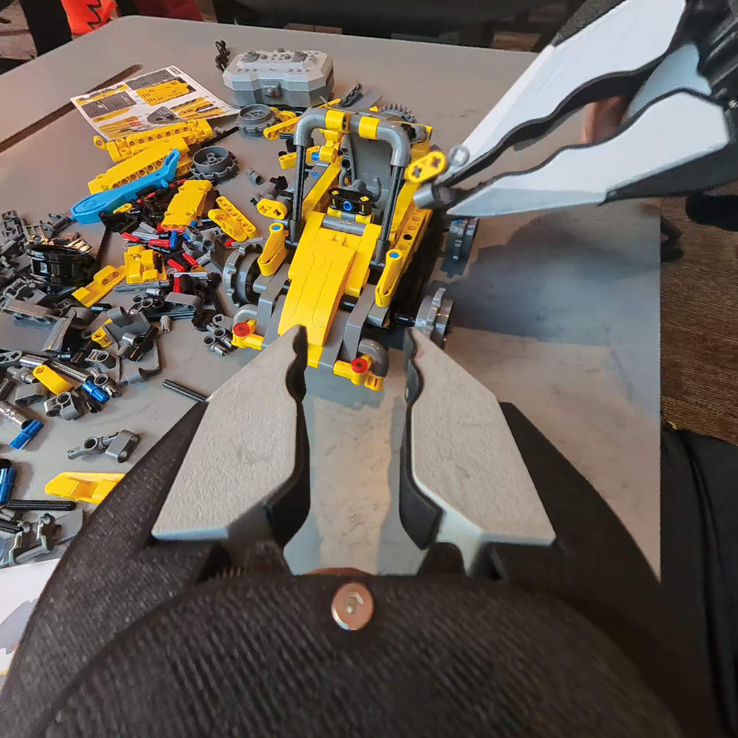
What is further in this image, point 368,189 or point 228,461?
point 368,189

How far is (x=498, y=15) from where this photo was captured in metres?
0.41

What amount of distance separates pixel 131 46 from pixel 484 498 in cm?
70.5

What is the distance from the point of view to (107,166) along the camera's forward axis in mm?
312

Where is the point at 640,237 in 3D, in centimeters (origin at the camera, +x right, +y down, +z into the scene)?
(18.6, -9.0, 24.5)

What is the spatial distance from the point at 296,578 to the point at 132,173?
0.35 meters

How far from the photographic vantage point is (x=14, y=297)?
0.683 ft

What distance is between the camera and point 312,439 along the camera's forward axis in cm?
17.7

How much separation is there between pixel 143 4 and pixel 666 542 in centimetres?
295.2

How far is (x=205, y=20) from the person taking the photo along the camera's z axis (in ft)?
6.42

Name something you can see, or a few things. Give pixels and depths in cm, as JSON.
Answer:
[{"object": "yellow connector", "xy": [426, 167], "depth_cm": 13.9}, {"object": "folded instruction sheet", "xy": [148, 100], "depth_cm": 37.4}, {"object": "grey battery box", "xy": [278, 74], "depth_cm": 32.4}, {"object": "grey table", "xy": [548, 352], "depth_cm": 20.1}]

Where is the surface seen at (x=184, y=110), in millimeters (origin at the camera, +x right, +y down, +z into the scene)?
(-196, -273, 356)

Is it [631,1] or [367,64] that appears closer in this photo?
[631,1]

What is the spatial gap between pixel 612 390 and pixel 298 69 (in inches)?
14.88

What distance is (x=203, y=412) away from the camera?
0.09 m

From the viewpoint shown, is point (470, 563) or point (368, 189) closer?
point (470, 563)

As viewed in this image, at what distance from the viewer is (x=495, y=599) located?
2.04 inches

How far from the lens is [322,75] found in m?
0.33
